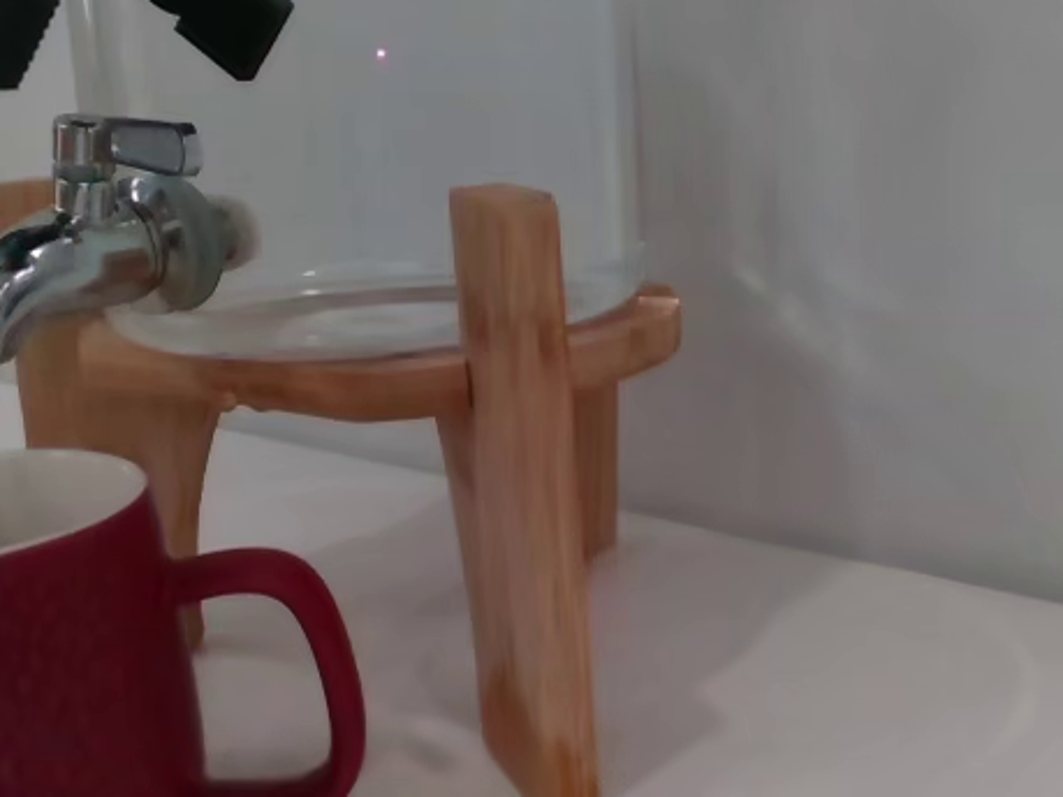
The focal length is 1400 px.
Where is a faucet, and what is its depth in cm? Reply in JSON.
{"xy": [82, 239], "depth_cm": 32.3}
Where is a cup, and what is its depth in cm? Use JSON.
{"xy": [26, 635], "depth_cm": 26.4}
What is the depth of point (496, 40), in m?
0.343
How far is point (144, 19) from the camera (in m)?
0.341
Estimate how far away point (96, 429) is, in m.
0.414
